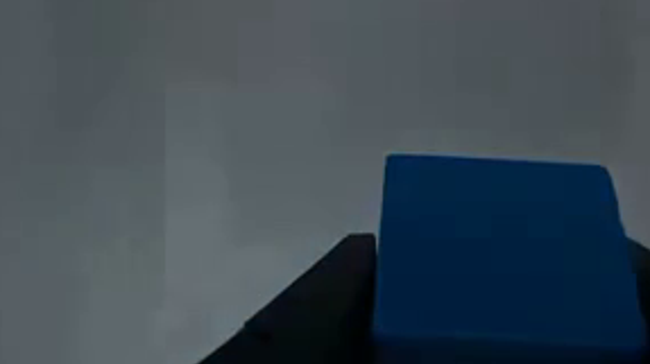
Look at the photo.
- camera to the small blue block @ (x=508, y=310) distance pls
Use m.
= 0.077
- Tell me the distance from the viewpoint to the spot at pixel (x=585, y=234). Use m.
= 0.084
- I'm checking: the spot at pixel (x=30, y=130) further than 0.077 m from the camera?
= yes
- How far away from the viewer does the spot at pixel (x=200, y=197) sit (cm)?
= 17.9
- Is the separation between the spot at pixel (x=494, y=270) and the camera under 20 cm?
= yes
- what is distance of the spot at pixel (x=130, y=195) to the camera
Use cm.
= 18.0
